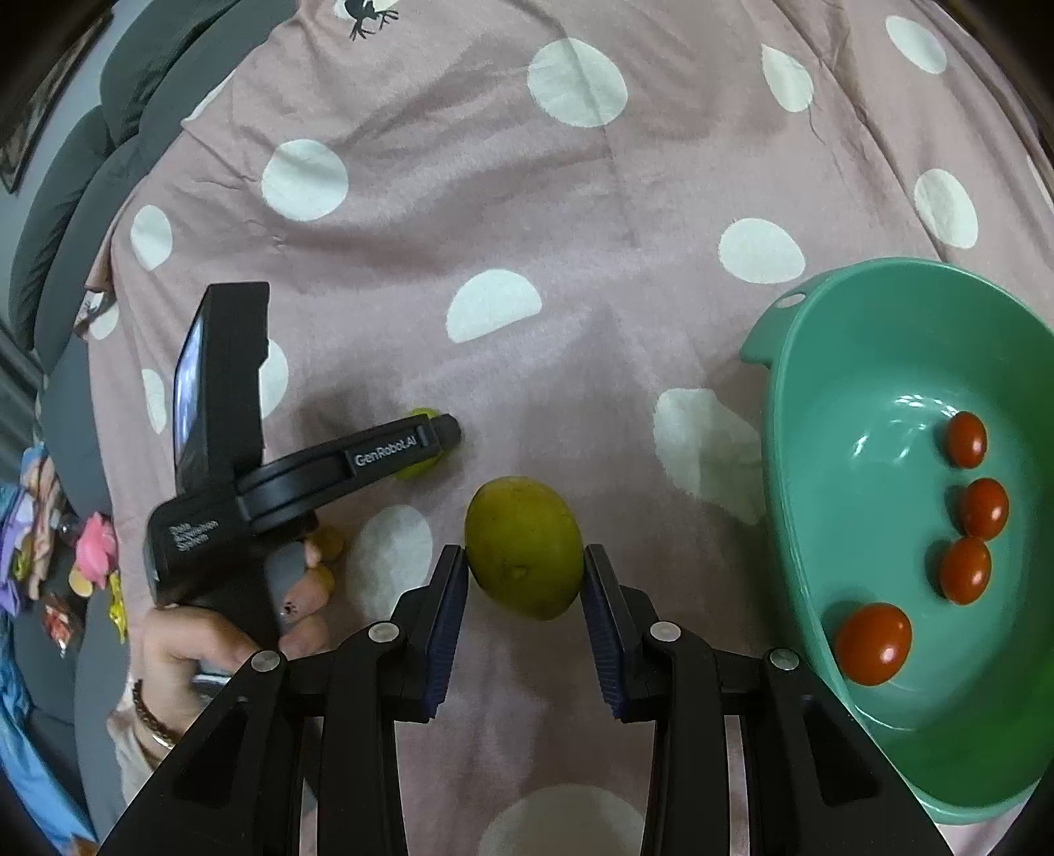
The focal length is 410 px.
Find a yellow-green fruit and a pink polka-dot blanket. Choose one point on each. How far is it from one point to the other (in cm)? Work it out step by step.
Yellow-green fruit: pixel (521, 533), depth ≈ 10.4 cm
Pink polka-dot blanket: pixel (532, 221), depth ≈ 25.3 cm
Offset across the image ≈ 18.3 cm
Depth offset = 25.3 − 10.4 = 14.9 cm
Distance = √(offset across the image² + depth offset²) = √(18.3² + 14.9²) = 23.6 cm
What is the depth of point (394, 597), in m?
0.206
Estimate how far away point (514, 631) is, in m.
0.169
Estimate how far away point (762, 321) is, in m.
0.119
